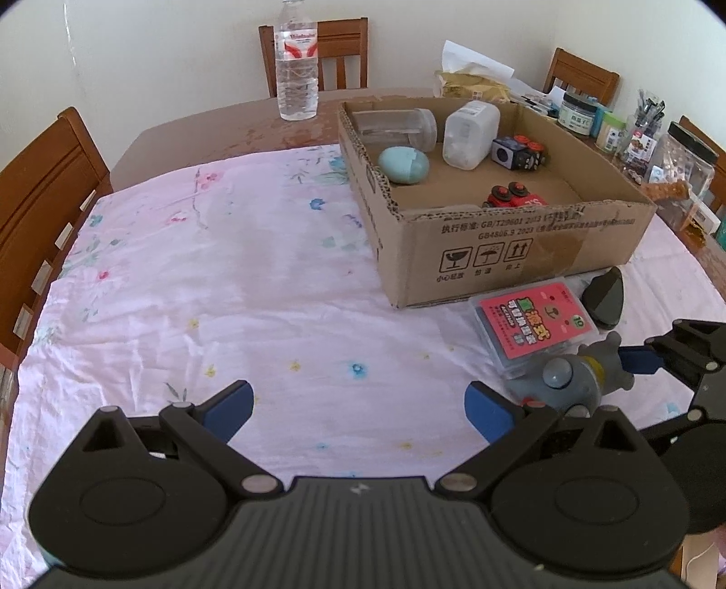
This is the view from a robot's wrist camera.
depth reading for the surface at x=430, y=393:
191 mm
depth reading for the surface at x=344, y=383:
194 mm
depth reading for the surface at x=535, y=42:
1030 mm
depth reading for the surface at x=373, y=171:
203 mm
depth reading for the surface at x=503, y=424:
99 mm
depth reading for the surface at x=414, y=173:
293 mm
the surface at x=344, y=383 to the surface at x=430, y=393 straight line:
51 mm
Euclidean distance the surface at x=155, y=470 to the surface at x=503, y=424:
101 mm
